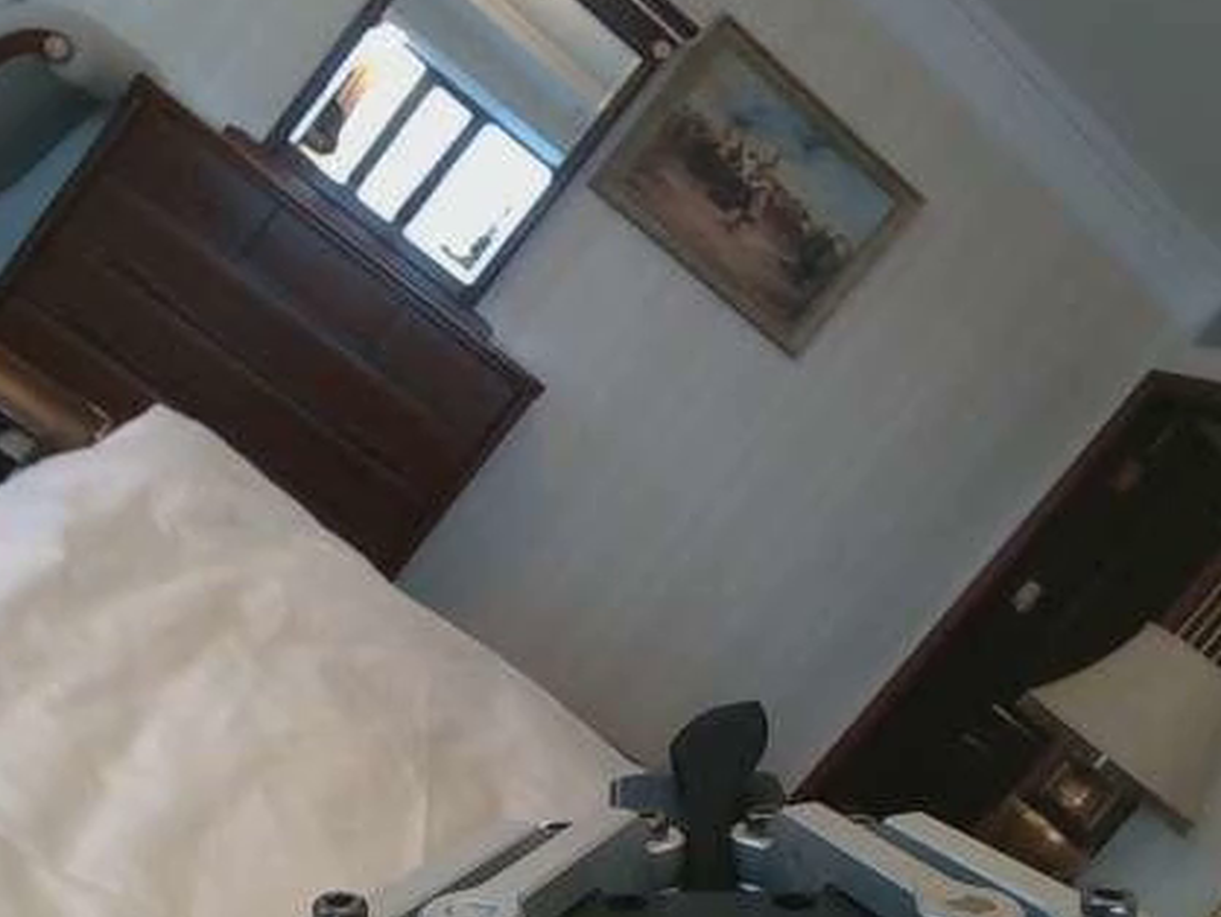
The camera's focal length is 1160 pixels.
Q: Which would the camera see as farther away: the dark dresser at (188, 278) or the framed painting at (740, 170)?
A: The framed painting.
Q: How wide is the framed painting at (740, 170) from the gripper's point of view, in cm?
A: 79.8 cm.
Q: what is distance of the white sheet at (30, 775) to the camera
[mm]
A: 643 mm.
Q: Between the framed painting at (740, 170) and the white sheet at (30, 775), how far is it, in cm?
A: 299.4 cm.
